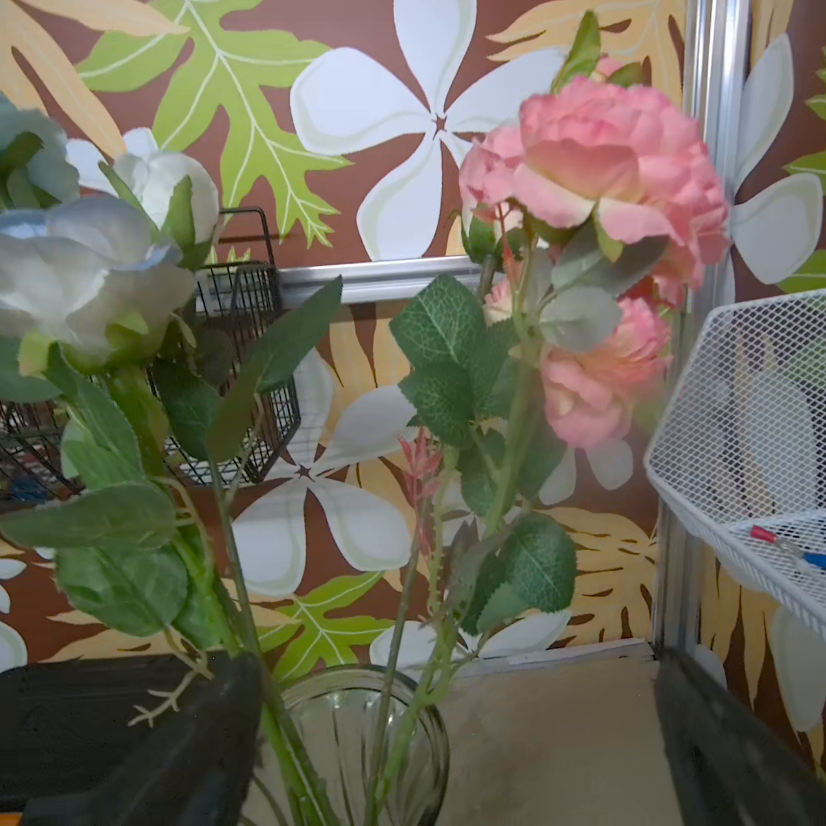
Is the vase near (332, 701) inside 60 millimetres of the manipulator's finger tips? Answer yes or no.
No.

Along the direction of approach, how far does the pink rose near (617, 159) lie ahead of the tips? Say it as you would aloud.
Seventy-four millimetres.

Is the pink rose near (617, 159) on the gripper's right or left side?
Right.

